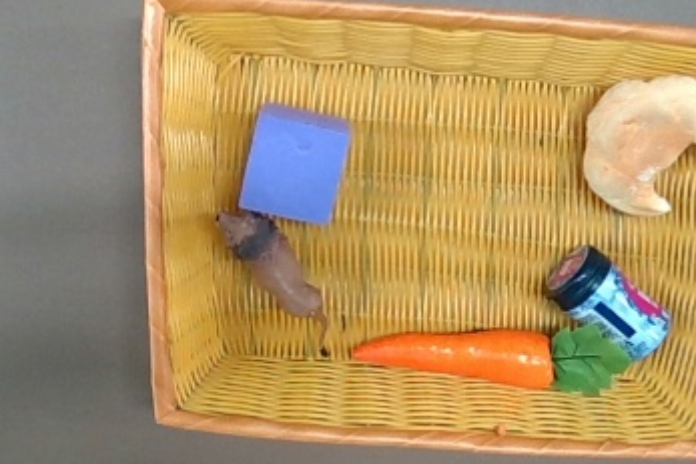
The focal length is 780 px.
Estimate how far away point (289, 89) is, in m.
0.54
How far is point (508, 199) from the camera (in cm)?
55.5
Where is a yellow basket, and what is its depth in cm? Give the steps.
Location: (466, 193)
Edge pixels: (431, 446), (459, 11)
Size in the image = √((459 − 431)² + (446 − 11)²) = 436 px
Actual size ≈ 28.3 cm
Depth = focal length × actual size ÷ size in the image = 780 × 28.3 ÷ 436 = 50.6 cm
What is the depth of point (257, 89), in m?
0.54
